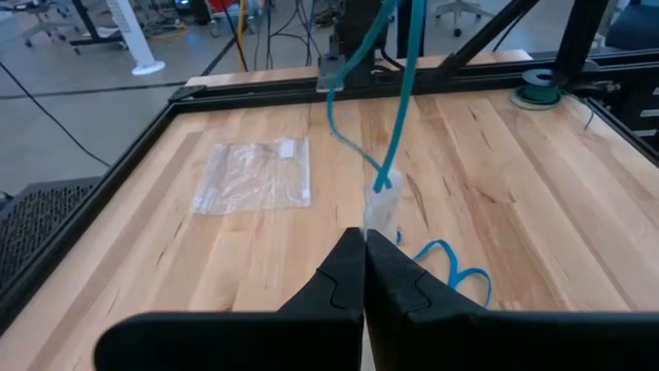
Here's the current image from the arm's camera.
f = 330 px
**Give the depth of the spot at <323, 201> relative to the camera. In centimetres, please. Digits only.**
42.2

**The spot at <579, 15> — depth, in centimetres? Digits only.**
52.1

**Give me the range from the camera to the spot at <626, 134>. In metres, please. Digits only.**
0.463

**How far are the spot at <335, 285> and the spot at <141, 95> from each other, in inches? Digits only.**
119.2

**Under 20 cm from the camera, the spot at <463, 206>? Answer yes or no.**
no

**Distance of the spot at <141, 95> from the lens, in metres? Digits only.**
2.591

